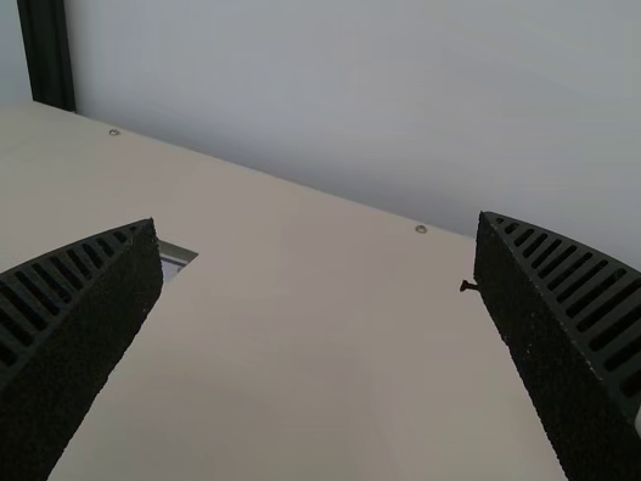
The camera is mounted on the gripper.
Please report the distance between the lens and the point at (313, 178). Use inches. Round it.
approx. 26 in
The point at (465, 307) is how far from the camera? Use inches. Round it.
approx. 18 in
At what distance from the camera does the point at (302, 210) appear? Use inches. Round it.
approx. 22 in
